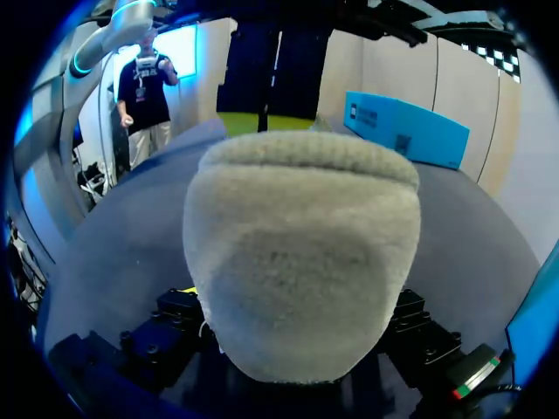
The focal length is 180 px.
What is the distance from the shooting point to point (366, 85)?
1.378 m

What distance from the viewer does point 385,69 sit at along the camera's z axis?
118.9 cm

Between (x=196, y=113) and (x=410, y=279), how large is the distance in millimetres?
2244

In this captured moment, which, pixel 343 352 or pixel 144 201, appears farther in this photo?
pixel 144 201

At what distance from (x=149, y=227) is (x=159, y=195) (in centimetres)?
7.8

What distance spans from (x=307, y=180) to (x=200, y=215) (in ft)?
0.094

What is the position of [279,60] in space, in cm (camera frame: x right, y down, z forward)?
(-0.5, -6.9, 6.1)

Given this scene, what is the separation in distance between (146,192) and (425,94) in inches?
86.45

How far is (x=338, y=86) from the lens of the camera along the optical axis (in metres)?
1.371

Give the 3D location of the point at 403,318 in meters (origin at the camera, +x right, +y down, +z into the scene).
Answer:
(0.048, 0.044, 0.059)

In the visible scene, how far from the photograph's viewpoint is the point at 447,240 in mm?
168

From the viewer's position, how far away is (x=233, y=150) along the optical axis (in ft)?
0.139

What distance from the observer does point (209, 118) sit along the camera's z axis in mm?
1700

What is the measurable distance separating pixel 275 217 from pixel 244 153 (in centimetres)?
1.8

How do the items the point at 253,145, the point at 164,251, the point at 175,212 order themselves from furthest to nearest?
1. the point at 175,212
2. the point at 164,251
3. the point at 253,145

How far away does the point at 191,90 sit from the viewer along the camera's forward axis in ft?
4.723

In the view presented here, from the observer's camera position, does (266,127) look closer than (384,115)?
Yes

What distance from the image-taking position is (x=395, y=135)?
335 millimetres

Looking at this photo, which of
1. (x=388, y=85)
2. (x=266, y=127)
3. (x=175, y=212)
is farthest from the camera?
(x=388, y=85)

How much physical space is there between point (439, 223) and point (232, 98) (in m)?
0.272

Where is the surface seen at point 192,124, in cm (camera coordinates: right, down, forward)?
(-113.0, -103.6, 170.2)

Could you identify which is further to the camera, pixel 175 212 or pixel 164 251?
pixel 175 212

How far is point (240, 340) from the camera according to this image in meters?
0.048
